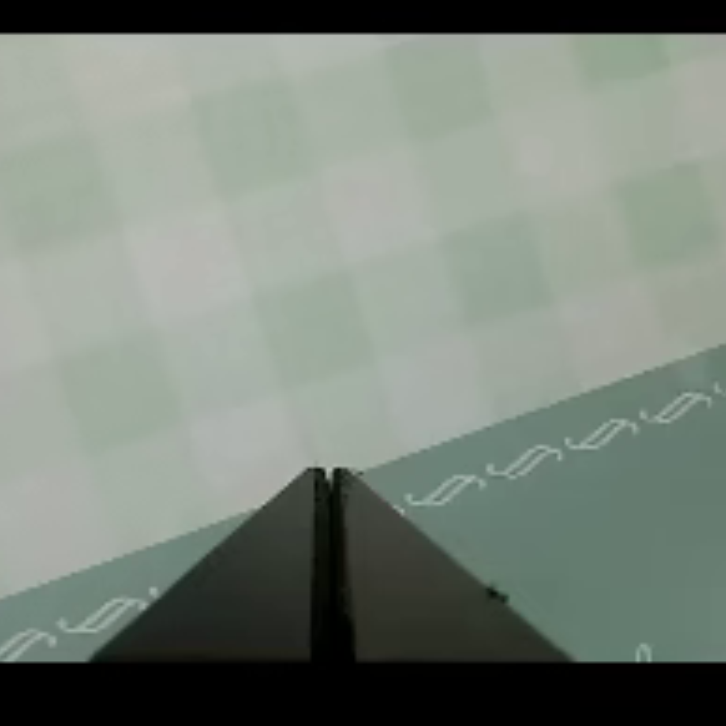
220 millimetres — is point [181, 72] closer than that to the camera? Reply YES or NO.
NO

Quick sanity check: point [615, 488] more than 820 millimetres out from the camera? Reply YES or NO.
NO

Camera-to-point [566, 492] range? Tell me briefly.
Around 371 millimetres.

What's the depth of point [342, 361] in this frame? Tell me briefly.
355 millimetres from the camera.

